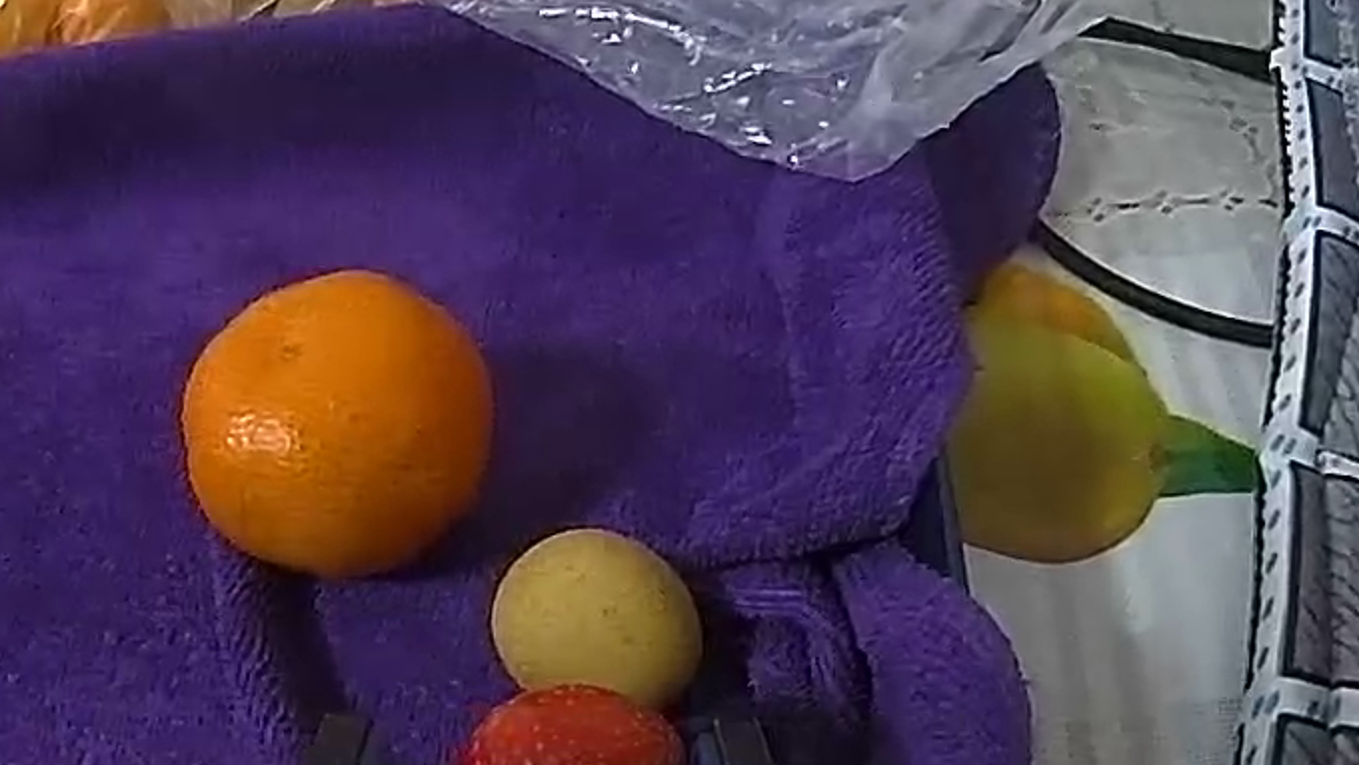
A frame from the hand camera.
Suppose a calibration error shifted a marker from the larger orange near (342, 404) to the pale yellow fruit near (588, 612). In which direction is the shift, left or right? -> right
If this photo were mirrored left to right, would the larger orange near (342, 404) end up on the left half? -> no
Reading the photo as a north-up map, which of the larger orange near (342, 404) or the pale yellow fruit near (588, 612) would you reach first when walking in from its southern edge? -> the pale yellow fruit
